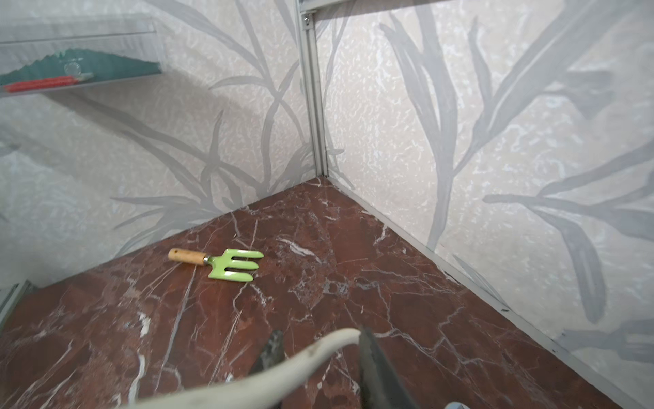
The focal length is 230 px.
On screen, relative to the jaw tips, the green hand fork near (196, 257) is higher.
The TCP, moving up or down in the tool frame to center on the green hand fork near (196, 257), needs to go 203 millimetres down.
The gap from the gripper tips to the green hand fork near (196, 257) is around 440 millimetres.
